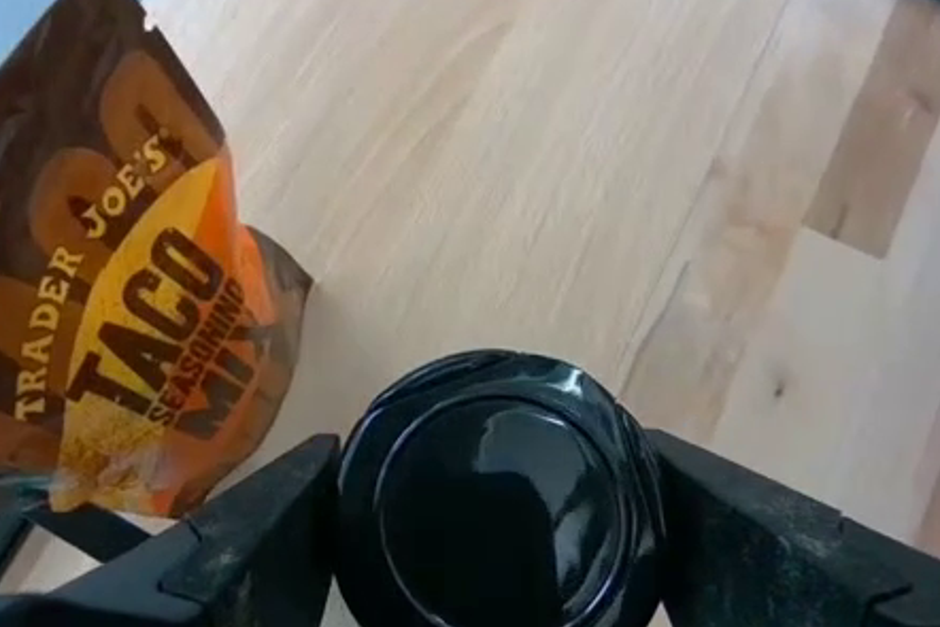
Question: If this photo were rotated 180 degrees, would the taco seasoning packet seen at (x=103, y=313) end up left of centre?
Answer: No

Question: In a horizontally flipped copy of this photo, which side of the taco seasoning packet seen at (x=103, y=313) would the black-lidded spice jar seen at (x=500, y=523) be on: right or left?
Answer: Left

